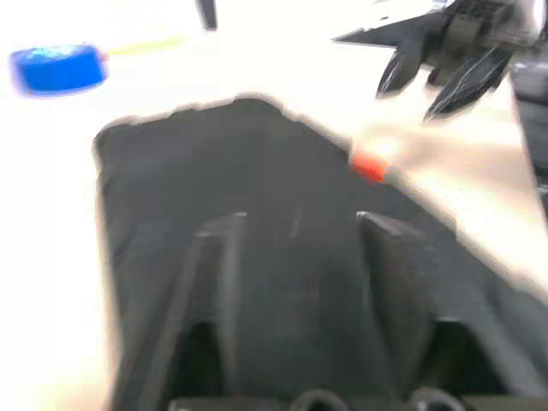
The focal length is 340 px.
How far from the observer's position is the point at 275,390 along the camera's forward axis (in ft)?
0.356

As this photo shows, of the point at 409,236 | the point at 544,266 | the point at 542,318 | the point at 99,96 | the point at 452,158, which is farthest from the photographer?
the point at 99,96

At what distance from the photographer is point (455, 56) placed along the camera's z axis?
232 mm

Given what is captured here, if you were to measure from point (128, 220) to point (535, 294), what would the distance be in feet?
0.770

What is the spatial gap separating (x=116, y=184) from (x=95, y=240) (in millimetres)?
45

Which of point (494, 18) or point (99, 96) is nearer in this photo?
point (494, 18)

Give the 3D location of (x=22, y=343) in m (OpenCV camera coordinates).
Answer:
(-0.120, 0.066, 0.160)

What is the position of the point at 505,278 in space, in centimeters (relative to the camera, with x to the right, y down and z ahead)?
(13.1, 4.1, 18.8)

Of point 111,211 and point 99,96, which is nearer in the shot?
point 111,211

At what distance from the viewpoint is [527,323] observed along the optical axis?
0.537ft

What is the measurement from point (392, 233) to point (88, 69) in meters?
0.501

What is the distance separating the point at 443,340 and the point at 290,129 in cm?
25.6

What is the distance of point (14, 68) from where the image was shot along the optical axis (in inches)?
16.95

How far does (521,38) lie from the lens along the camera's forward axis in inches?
8.41

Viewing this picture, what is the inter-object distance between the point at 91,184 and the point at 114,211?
0.073 meters

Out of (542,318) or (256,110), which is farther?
(256,110)

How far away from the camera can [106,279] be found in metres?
0.182

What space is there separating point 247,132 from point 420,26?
0.159m

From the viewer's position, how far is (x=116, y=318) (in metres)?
0.158

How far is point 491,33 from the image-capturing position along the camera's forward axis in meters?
0.216

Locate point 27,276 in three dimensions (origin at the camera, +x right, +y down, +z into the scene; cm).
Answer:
(-14.2, 4.1, 19.3)

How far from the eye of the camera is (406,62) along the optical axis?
9.33 inches

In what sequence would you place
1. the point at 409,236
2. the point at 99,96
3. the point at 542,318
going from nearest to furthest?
the point at 409,236 < the point at 542,318 < the point at 99,96
